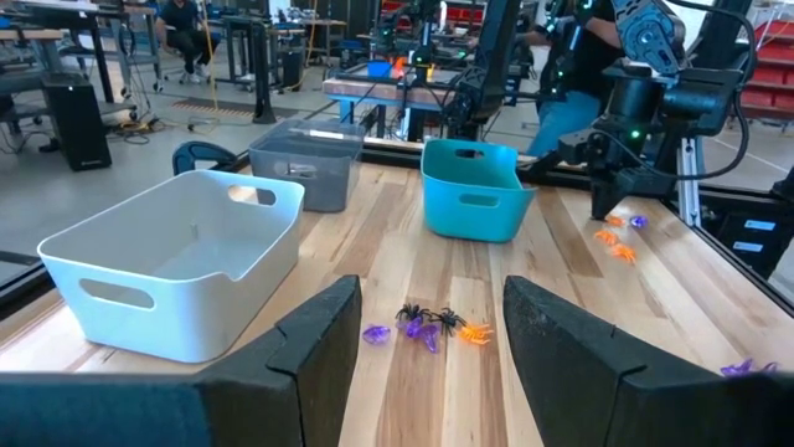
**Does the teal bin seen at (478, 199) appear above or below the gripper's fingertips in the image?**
above

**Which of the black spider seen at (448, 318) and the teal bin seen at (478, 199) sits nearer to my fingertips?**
the black spider

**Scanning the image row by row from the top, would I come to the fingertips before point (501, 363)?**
yes

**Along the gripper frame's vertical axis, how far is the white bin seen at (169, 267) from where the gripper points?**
down by 12.2 cm

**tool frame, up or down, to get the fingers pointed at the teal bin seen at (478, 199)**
down

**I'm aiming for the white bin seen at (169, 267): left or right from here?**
left

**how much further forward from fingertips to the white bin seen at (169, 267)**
27.0 cm

